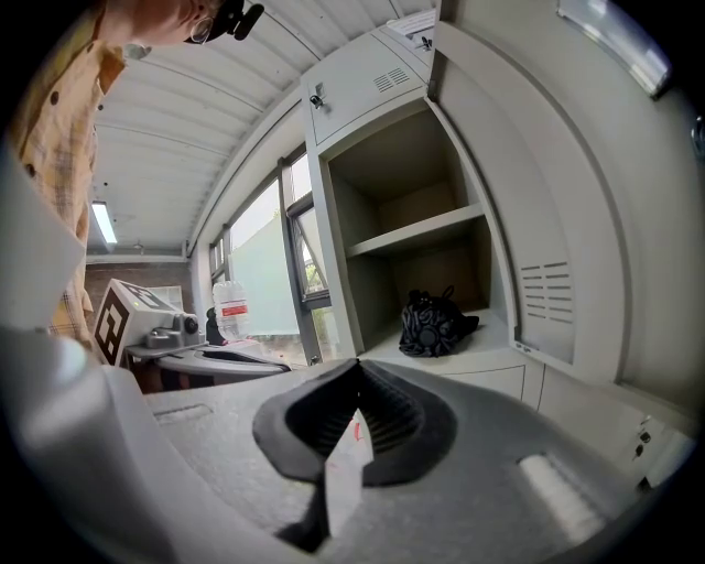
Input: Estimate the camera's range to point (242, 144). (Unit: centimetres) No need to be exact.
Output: Close to 124 centimetres.
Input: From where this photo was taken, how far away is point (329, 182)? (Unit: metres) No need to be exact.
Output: Around 0.32 metres.
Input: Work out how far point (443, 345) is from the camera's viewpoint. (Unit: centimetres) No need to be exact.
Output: 20 centimetres from the camera.
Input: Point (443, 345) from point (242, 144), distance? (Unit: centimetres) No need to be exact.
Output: Estimated: 222 centimetres.
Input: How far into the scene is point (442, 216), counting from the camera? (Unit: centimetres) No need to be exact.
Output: About 25 centimetres from the camera.
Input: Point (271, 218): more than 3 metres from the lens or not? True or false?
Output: false
